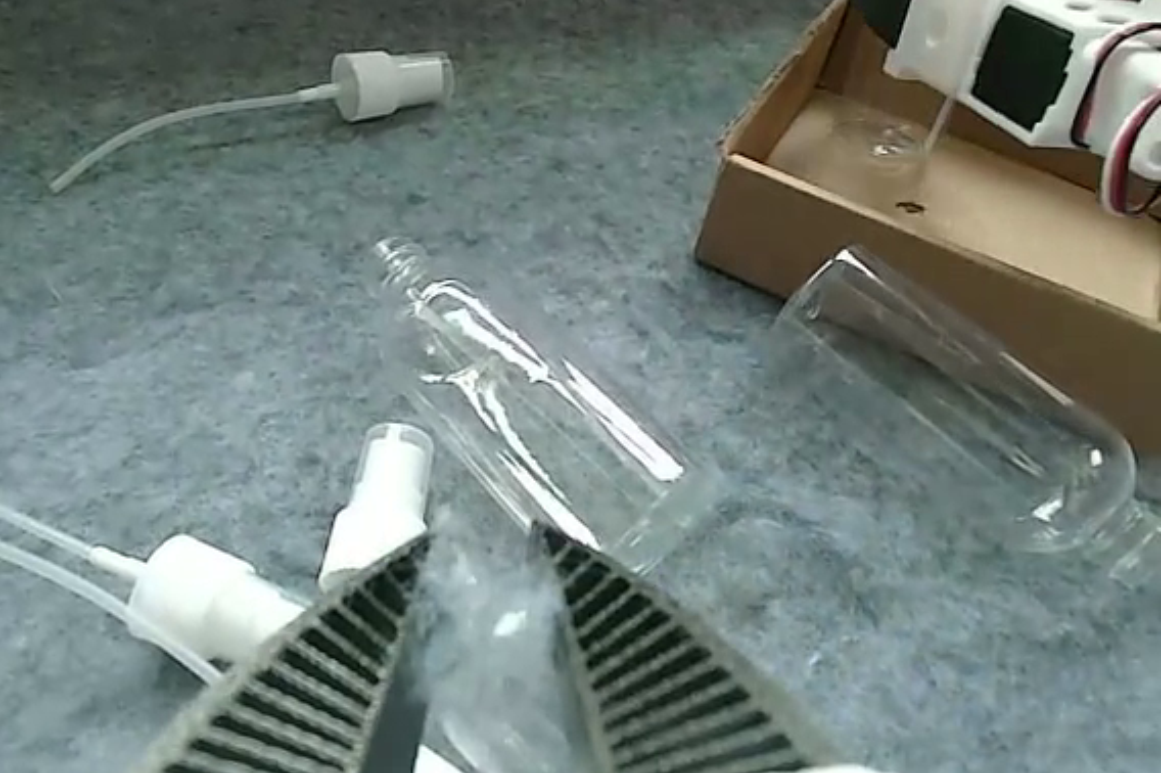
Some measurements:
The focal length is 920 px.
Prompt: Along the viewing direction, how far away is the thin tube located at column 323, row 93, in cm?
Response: Approximately 32.9 cm.

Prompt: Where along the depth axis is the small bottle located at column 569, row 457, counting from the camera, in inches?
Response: Roughly 9.9 in from the viewpoint.

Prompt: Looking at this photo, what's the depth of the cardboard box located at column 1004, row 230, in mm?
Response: 348 mm or so.

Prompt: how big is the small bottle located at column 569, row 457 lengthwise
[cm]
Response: 11.0 cm or so.

